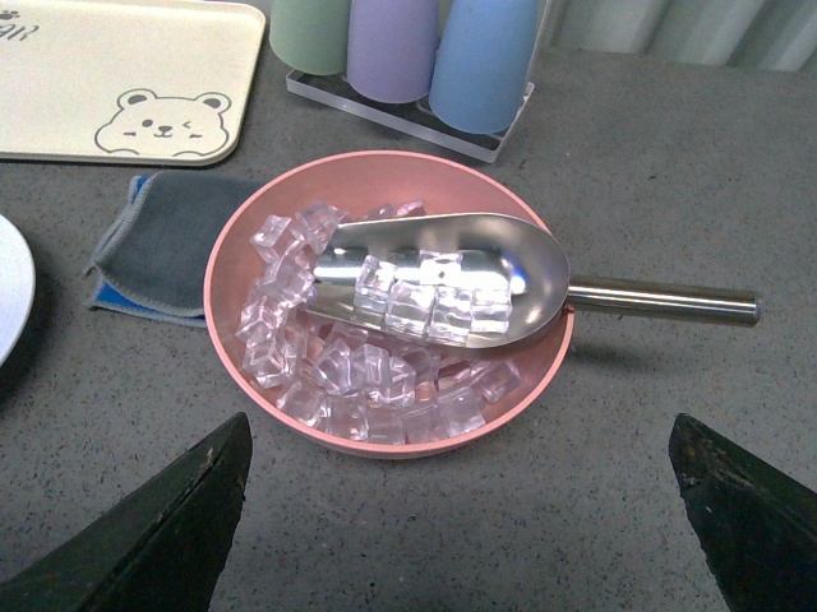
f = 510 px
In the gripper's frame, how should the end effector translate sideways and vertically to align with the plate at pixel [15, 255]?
Left by 26.9 cm and down by 6.5 cm

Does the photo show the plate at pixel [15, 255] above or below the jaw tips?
Above

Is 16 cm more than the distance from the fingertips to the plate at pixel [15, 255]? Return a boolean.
False

